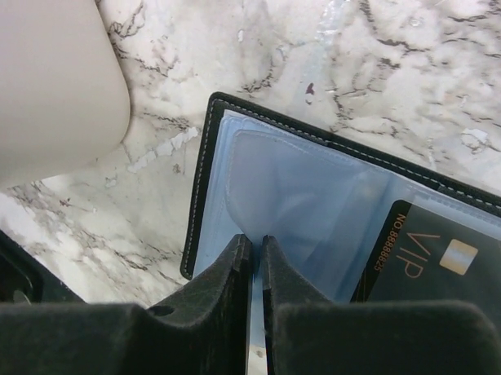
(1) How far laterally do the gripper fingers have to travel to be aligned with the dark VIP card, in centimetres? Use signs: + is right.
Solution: 6.4
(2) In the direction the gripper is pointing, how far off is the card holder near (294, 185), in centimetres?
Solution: 1.4
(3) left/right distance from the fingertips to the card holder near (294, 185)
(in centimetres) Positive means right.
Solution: 1.5
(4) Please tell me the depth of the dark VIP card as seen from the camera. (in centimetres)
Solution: 12.5
